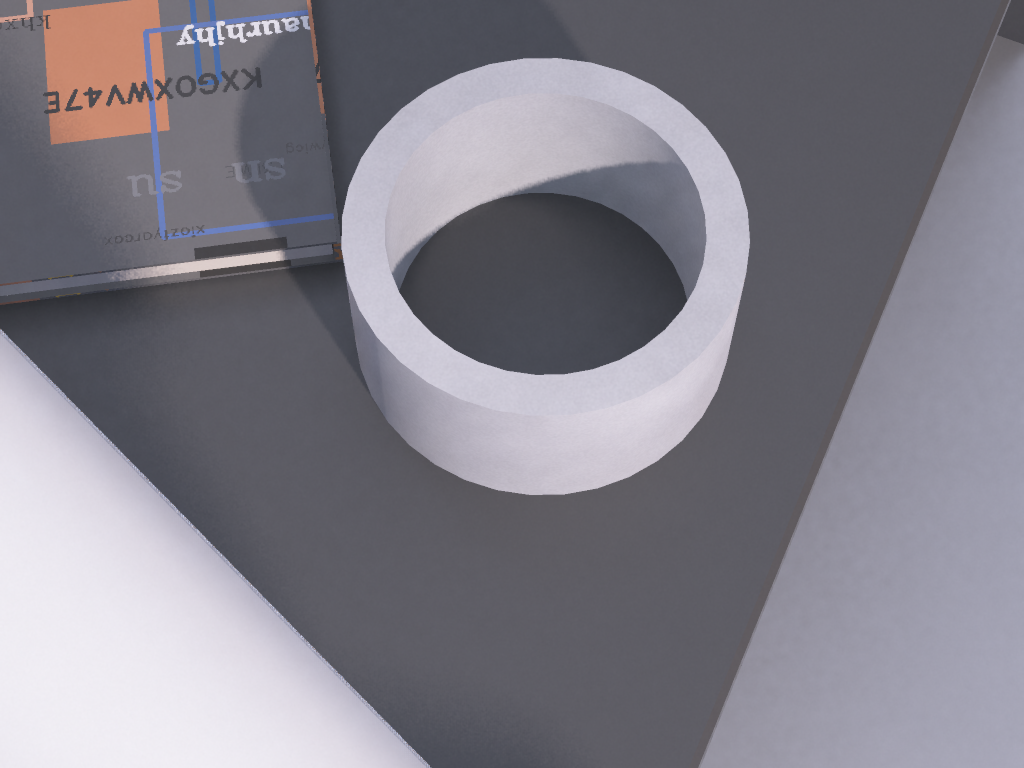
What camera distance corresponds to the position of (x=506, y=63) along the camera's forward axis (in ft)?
1.675

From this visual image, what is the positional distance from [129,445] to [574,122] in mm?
137

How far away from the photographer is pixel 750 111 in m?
0.561

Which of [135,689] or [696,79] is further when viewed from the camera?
[696,79]

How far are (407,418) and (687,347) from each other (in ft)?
0.239

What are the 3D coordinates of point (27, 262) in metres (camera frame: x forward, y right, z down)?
(0.528, -0.123, -0.031)

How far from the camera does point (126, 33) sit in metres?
0.557

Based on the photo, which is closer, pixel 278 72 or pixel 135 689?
pixel 135 689

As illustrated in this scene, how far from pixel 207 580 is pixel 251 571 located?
294 mm

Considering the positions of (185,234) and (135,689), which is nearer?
(135,689)

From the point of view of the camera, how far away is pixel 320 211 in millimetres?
534

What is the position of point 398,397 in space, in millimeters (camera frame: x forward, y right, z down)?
(498, -27, 3)

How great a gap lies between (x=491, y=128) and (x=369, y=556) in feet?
0.361

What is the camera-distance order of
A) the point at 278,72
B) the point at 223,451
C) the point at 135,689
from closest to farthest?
the point at 135,689, the point at 223,451, the point at 278,72

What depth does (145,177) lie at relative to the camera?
21.20 inches

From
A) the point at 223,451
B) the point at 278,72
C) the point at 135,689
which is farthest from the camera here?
the point at 278,72

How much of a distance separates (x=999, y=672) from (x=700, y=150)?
70.8 cm

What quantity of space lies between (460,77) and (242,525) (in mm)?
122

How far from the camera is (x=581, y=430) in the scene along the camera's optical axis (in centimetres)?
48.0

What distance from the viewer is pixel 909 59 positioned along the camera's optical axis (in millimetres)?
568

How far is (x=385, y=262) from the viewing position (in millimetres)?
487

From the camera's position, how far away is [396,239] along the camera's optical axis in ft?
1.694

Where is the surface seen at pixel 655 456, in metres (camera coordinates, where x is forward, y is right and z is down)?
(0.514, 0.035, 0.018)
